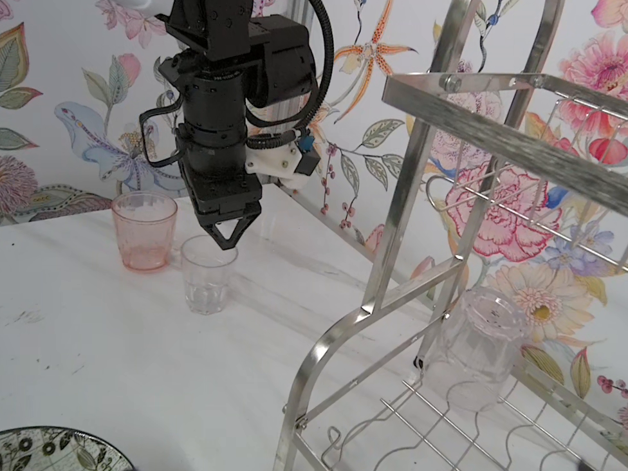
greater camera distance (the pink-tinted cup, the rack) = The pink-tinted cup.
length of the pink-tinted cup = 9.8cm.
